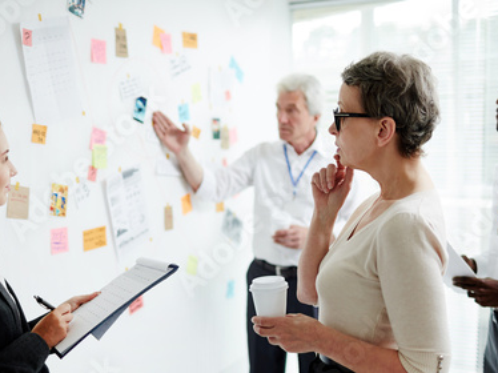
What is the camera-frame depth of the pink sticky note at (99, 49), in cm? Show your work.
Edge pixels: (98, 39), (98, 63)
Actual size across the view ≈ 9.6 cm
Size in pixels = 63 − 39 = 24 px
Focal length ≈ 510 px
Distance = focal length × actual size / size in pixels = 510 × 9.6 / 24 = 204.0 cm
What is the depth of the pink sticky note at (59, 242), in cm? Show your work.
Edge pixels: (59, 227), (59, 254)
Actual size across the view ≈ 9.7 cm
Size in pixels = 254 − 227 = 27 px
Distance = focal length × actual size / size in pixels = 510 × 9.7 / 27 = 183.2 cm
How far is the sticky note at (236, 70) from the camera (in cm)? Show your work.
Edge pixels: (229, 58), (243, 80)
Actual size across the view ≈ 15.1 cm
Size in pixels = √((243 − 229)² + (80 − 58)²) = 26 px
Distance = focal length × actual size / size in pixels = 510 × 15.1 / 26 = 296.2 cm
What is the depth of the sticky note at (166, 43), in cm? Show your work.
Edge pixels: (165, 32), (166, 54)
Actual size across the view ≈ 9.9 cm
Size in pixels = √((166 − 165)² + (54 − 32)²) = 22 px
Distance = focal length × actual size / size in pixels = 510 × 9.9 / 22 = 229.5 cm
